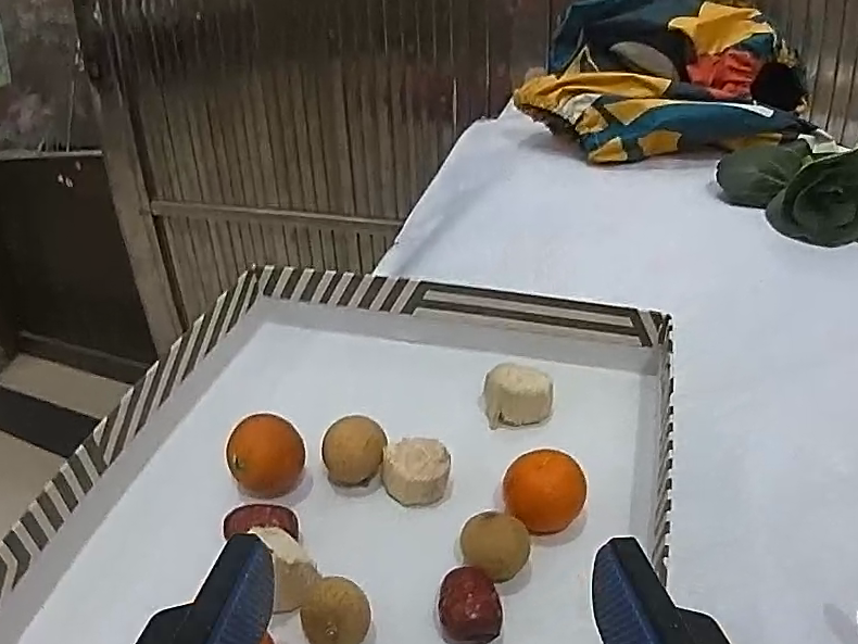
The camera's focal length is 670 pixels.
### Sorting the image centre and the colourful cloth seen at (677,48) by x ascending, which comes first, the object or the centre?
the centre

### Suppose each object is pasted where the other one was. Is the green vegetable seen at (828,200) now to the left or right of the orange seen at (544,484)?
left

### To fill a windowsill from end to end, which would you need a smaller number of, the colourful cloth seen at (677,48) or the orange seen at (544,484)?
the colourful cloth

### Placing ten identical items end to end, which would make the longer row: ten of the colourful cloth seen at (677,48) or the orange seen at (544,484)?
the colourful cloth

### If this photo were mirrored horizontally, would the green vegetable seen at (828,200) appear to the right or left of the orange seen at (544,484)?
left

